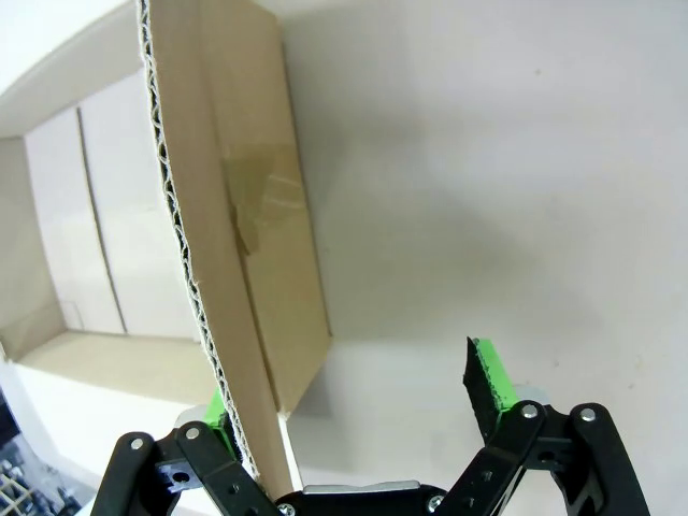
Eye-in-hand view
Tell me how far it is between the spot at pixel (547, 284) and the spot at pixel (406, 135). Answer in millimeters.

143

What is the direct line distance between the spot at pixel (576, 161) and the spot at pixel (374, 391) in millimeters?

233

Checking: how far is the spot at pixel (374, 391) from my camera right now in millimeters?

311

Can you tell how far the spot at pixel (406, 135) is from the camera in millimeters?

254

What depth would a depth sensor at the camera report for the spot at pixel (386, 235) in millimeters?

275

